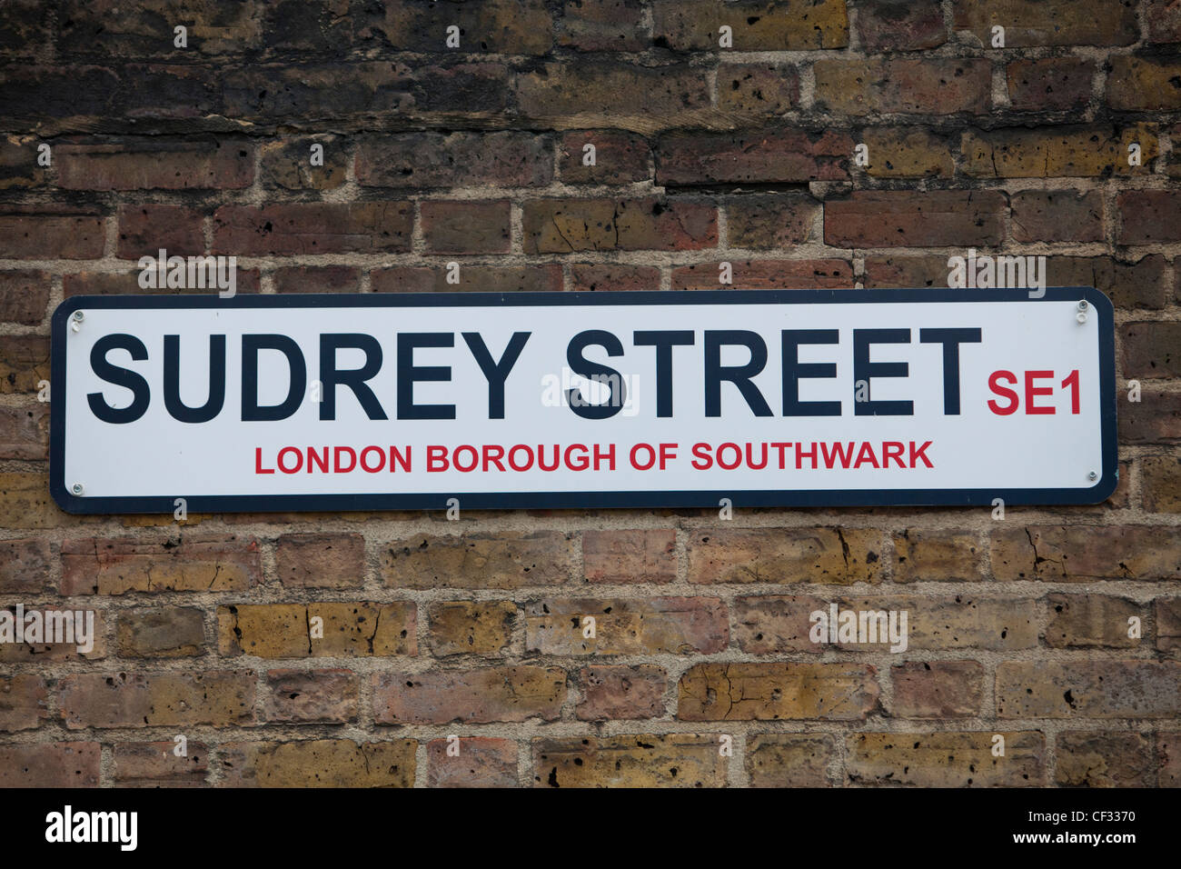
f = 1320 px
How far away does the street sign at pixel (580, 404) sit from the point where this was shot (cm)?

144.7 cm

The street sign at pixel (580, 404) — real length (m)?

1.155 m

